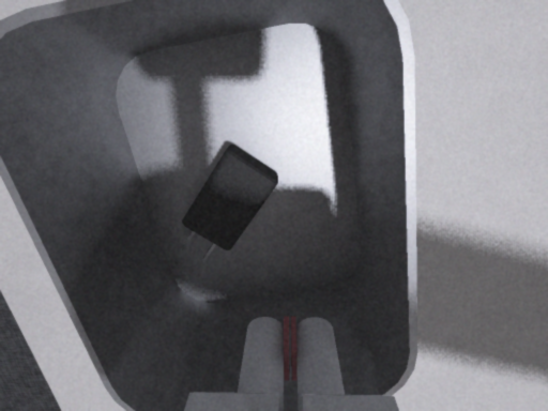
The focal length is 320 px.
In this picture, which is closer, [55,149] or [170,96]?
[55,149]

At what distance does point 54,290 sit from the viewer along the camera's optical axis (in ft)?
0.651

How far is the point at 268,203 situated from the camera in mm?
172

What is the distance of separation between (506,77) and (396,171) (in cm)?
10.3

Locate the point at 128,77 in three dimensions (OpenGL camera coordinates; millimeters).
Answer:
(-69, 60, -150)

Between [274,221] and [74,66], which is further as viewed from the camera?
[274,221]

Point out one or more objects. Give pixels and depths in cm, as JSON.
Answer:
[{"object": "bin", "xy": [151, 140], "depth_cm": 16.0}, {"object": "charger", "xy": [229, 199], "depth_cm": 15.1}]

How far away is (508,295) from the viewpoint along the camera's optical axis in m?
0.193

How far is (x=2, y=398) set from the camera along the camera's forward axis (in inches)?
49.51

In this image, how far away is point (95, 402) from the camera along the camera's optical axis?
0.767ft

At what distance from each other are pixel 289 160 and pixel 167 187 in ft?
0.219

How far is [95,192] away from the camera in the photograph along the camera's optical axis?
0.128m

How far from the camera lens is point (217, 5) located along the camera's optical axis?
0.303 ft

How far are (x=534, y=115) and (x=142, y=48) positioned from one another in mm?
187

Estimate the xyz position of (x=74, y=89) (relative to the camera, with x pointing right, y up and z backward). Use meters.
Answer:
(-0.076, 0.044, -0.121)

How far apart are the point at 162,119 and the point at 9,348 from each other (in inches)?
58.00

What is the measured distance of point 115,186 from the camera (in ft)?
0.468

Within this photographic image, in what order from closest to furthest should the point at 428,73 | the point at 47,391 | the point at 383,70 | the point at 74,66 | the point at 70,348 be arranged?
1. the point at 383,70
2. the point at 74,66
3. the point at 428,73
4. the point at 70,348
5. the point at 47,391
